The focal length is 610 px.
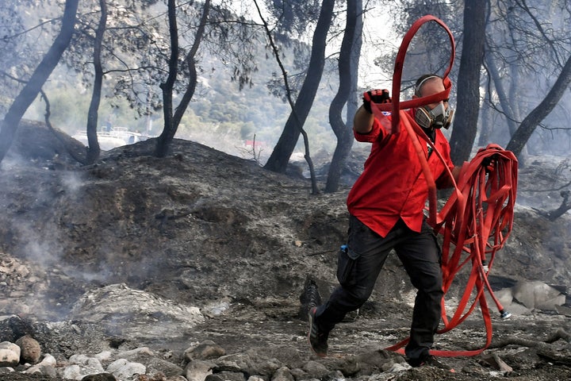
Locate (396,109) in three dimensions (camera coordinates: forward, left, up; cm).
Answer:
(317, -58, 42)

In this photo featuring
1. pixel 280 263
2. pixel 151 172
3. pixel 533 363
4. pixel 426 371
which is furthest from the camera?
pixel 151 172

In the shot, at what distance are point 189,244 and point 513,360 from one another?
15.7ft

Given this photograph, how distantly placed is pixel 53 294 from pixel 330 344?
3.54 metres

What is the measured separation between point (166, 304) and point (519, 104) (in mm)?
22803

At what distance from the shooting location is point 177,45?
33.8 feet

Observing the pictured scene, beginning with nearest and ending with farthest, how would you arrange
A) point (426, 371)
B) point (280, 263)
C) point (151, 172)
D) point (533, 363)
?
point (426, 371) < point (533, 363) < point (280, 263) < point (151, 172)

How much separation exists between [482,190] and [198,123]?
173ft

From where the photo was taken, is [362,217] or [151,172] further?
[151,172]

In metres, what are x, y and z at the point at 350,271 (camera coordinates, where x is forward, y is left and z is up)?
(3.75, -0.40, -0.50)

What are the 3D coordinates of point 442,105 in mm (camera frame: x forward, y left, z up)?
(3684, -948, 511)

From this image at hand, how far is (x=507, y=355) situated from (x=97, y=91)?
10.8 meters

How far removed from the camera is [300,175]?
1362 centimetres

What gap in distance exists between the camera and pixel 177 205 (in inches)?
352

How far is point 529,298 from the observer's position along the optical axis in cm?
757

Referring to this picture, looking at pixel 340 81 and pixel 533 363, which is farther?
pixel 340 81

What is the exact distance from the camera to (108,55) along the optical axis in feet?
56.3

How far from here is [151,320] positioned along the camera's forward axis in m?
5.55

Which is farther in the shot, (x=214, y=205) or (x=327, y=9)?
(x=327, y=9)

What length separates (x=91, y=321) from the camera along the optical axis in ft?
17.4

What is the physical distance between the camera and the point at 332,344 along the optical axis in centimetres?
511

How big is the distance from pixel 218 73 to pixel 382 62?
58.1 m

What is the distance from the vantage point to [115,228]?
8.54m
